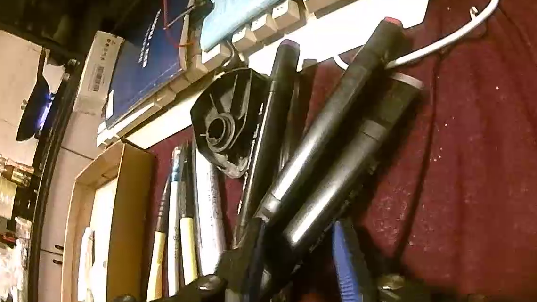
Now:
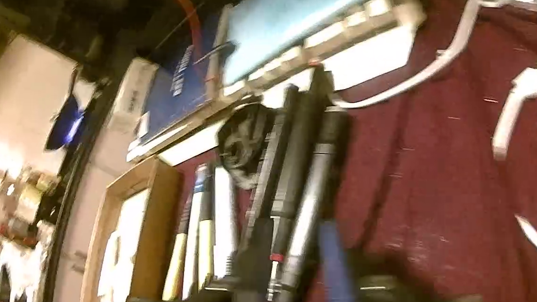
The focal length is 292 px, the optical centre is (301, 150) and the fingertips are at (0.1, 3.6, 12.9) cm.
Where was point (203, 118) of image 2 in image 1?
[176, 92]
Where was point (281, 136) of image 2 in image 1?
[277, 110]
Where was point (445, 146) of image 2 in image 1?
[490, 121]
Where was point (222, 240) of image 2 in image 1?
[206, 240]
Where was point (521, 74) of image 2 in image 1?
out of view
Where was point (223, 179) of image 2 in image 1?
[202, 165]
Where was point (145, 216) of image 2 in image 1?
[116, 211]
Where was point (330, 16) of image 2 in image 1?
out of view
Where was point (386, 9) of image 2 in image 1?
out of view
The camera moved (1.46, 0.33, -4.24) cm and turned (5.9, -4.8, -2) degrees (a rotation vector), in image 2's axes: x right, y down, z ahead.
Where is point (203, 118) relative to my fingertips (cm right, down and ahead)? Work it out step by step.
Match in image 1: (176, 92)
Lens distortion: too large to triangulate
Depth ≈ 30.2 cm
Right of the camera ≈ -10.6 cm
Down from the camera ≈ -3.5 cm
Offset = (right, down, depth) - fingertips = (-10.6, -3.5, 30.2) - (0.1, 3.6, 12.9) = (-10.7, -7.1, 17.3) cm
Is that point where the fingertips would close? no
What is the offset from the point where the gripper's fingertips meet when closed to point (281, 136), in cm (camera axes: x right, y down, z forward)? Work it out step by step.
Match in image 1: (277, 110)
Lens distortion: small
With the camera's turn undone = (277, 110) rotated by (-5.9, 4.8, 2) degrees = (303, 140)
Disparity in x = 303 - 281 = 22 px
Pixels from centre = 303 - 301 = 2 px
Depth = (focal length * move right - pixels from centre * move ahead) / disparity = (292 * 1.46 - 2 * (-4.24)) / 22 = (426.32 - (-8.48)) / 22 = 434.8 / 22 = 19.8 cm
Right of the camera = (x - centre x) * depth / focal length = (281 - 301) * 19.8 / 292 = -1.4 cm
Down from the camera = (y - centre y) * depth / focal length = (136 - 150) * 19.8 / 292 = -0.9 cm
Offset = (right, down, depth) - fingertips = (-1.4, -0.9, 19.8) - (0.1, 3.6, 12.9) = (-1.5, -4.5, 6.9) cm
Is that point where the fingertips would close? no
